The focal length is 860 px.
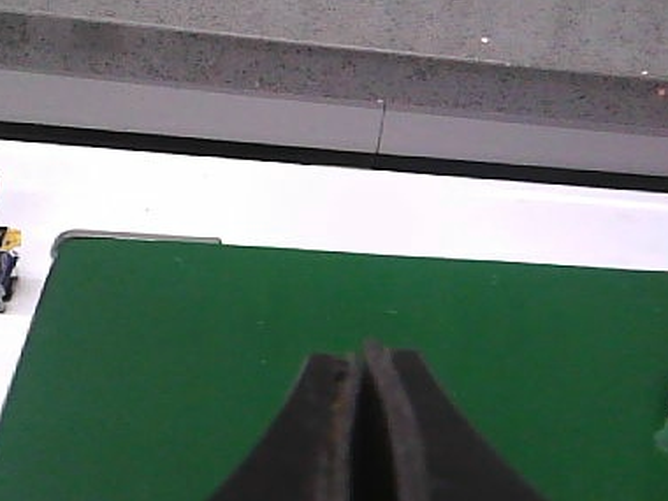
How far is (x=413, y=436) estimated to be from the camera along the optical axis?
9.4cm

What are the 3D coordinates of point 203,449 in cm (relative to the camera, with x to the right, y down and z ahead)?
(-5.0, 7.6, 33.8)

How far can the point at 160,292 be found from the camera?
403mm

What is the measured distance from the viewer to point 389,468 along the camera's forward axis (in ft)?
0.312

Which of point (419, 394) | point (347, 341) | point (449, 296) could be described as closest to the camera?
point (419, 394)

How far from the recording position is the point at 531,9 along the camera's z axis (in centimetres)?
64.6

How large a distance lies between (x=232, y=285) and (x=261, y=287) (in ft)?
0.044

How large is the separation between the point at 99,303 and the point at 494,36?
1.144ft

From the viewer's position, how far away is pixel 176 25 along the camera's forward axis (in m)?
0.554

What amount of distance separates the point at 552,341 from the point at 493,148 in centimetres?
24.8

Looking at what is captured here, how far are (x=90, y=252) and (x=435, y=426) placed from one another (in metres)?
0.348

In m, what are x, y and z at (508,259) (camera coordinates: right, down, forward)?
(0.115, 0.006, 0.563)

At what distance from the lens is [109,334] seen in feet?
1.246

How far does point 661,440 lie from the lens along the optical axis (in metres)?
0.366

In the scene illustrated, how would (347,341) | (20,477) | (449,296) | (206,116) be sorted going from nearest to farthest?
1. (20,477)
2. (347,341)
3. (449,296)
4. (206,116)

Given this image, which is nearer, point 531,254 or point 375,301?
point 375,301

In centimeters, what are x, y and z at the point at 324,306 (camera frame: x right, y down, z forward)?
(-0.5, 2.6, 40.8)

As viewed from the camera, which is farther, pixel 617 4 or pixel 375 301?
pixel 617 4

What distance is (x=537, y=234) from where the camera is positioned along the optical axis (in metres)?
0.586

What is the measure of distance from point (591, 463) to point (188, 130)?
37.4cm

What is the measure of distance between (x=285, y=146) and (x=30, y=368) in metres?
0.302

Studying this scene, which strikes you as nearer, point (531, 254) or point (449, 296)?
point (449, 296)

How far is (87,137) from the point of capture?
24.13 inches
